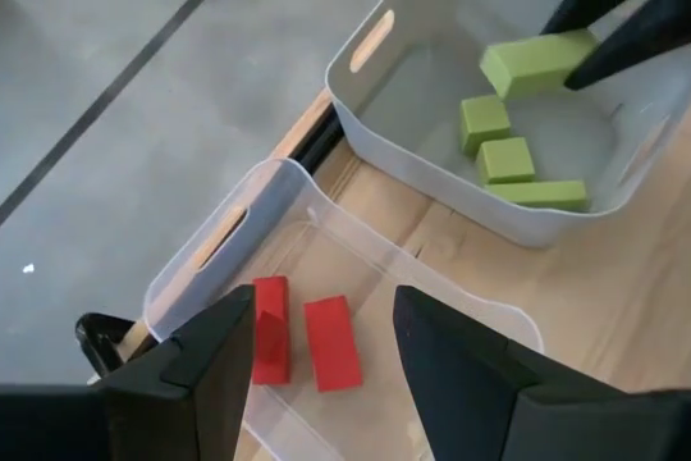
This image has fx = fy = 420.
<question>In the wrist view, how should the gripper be shifted to sit in line with the red block near (335, 359)?</question>
<answer>1.7 cm to the right, 11.9 cm down.</answer>
<question>How much further along its pointing direction must the tool tip go to reach the level of the red block near (335, 359)?</question>
<answer>13.7 cm.</answer>
